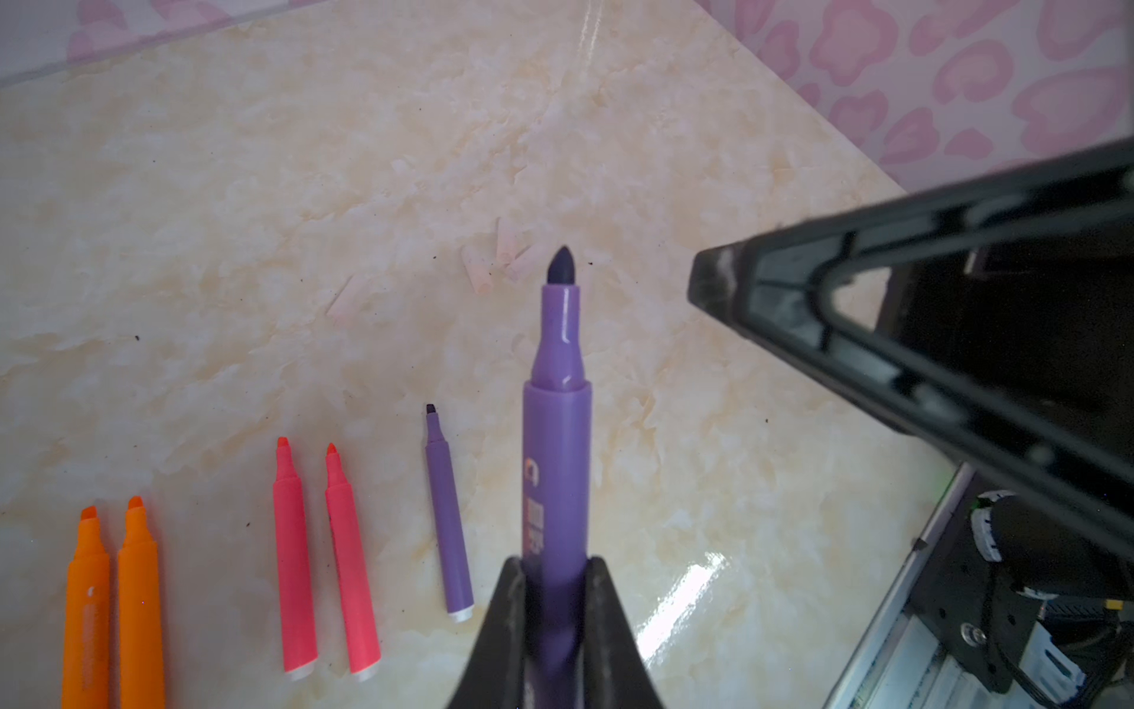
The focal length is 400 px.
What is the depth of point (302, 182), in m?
0.328
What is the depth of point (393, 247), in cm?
32.1
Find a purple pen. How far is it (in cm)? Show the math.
Position in the image: (545, 540)
Opposite edges: (522, 476), (589, 478)
Apparent span = √((589 - 522)² + (478 - 476)²) = 67 px
True span ≈ 1.2 cm
Depth = focal length · true span / apparent span = 400 · 1.2 / 67 = 7.2 cm
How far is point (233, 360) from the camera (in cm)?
27.0
